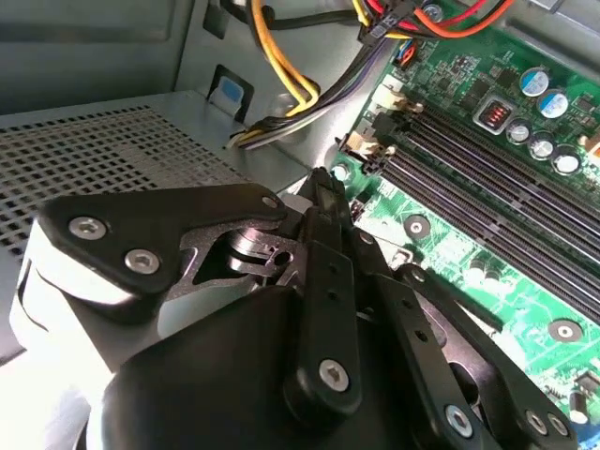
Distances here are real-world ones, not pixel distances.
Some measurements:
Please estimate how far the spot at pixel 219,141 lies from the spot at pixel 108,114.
5.0 cm
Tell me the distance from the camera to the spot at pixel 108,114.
15.9 cm
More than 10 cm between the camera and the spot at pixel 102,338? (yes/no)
No
